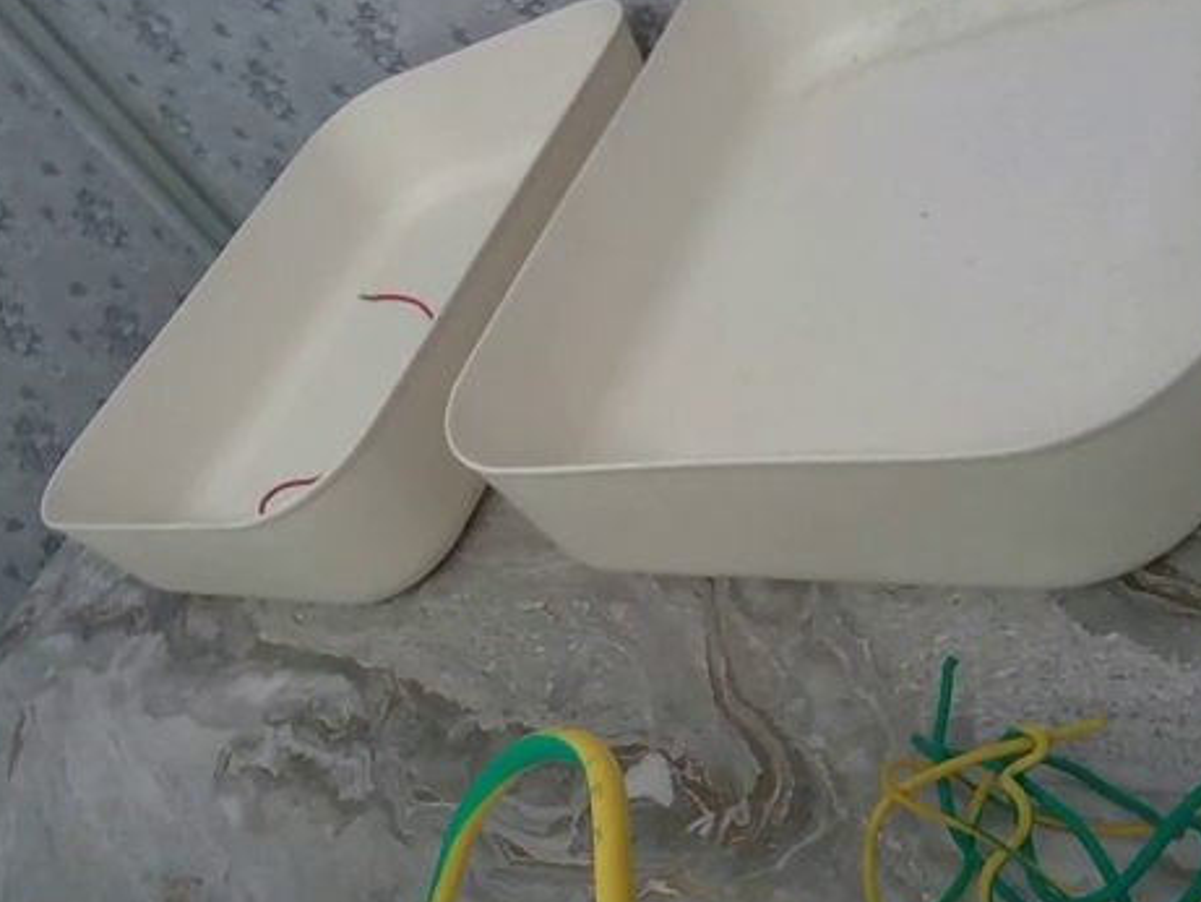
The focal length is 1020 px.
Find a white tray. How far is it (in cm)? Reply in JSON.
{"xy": [280, 379], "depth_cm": 63.7}
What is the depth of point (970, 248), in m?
0.392
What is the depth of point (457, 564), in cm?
44.9
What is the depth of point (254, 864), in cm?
40.2
